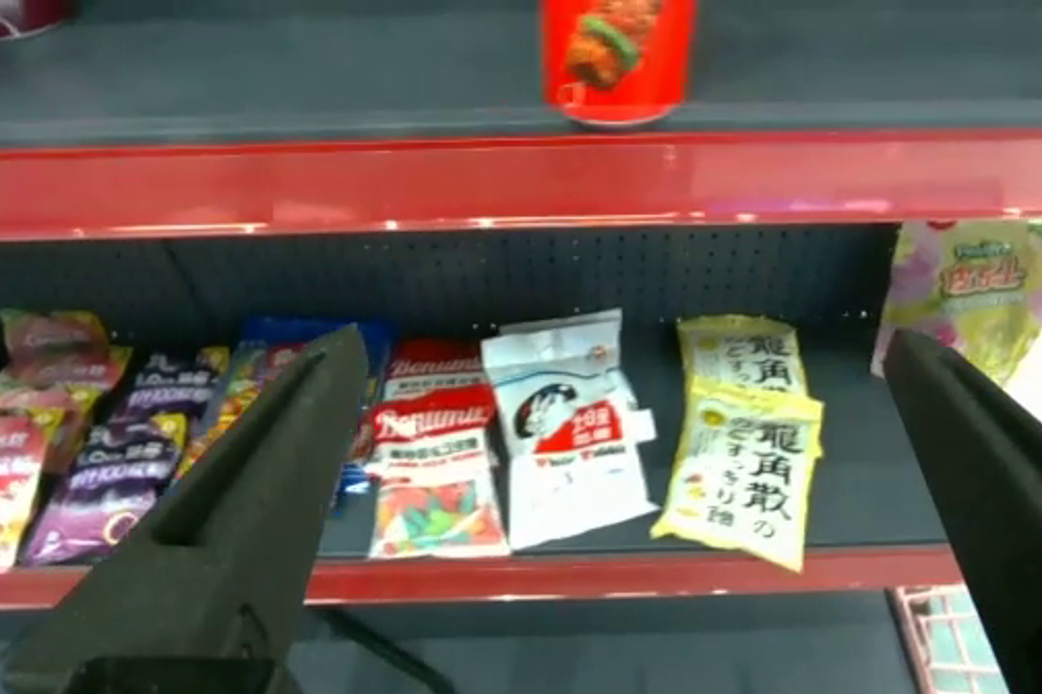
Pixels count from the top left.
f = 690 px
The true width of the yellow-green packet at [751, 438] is 125 mm.
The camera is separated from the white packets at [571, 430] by 661 mm.
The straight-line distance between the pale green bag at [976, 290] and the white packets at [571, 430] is 421 mm.
